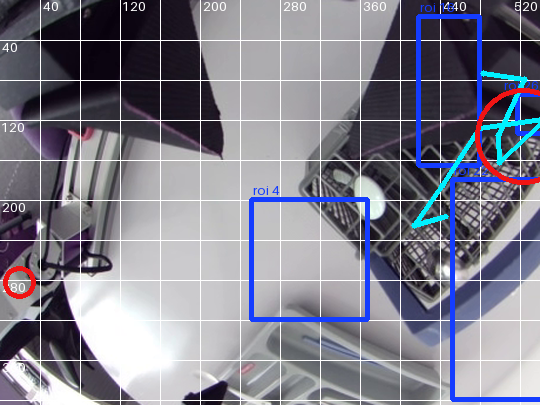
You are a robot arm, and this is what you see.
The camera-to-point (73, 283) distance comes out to 16 inches.
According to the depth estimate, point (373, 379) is 14 inches from the camera.
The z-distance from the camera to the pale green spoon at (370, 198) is 5 inches.
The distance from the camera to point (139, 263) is 14 inches.
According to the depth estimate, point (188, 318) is 15 inches from the camera.
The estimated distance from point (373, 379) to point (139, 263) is 17 inches.
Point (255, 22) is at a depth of 10 inches.
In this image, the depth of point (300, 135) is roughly 11 inches.
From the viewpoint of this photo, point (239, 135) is 11 inches away.
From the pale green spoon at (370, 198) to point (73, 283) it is 21 inches.
